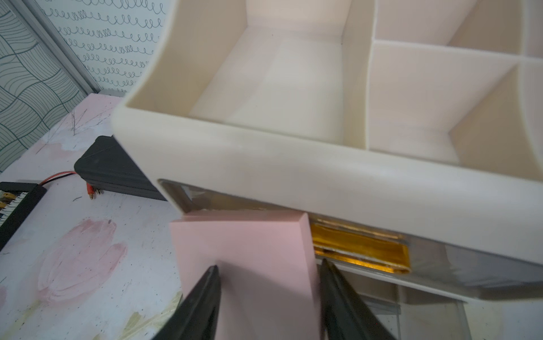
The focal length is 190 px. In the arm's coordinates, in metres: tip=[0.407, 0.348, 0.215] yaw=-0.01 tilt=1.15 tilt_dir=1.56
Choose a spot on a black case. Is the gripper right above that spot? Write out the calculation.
Black case: pixel (106, 167)
Going straight down, the gripper lands at: (269, 275)
Error right in the picture ≈ -0.245 m
Error up in the picture ≈ 0.158 m
Picture right, in the arm's axes = (cos(yaw), sin(yaw)) = (cos(-0.01), sin(-0.01)) = (1.000, -0.010)
Picture up, in the arm's axes = (-sin(yaw), cos(yaw)) = (0.010, 1.000)
Move = error right × picture right + error up × picture up = -0.245 × (1.000, -0.010) + 0.158 × (0.010, 1.000) = (-0.243, 0.160) m
New position = tip + move = (0.407, 0.348) + (-0.243, 0.160) = (0.164, 0.508) m
Distance to move = √((-0.243)² + 0.160²) = 0.291 m
Lined up (within 0.02 m)? 0.291 ≥ 0.02, so no
